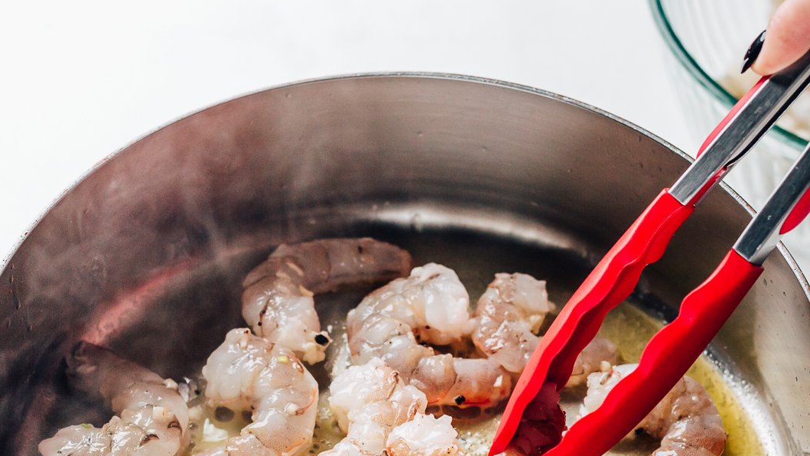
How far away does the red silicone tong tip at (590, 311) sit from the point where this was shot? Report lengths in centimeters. 47.7 centimeters
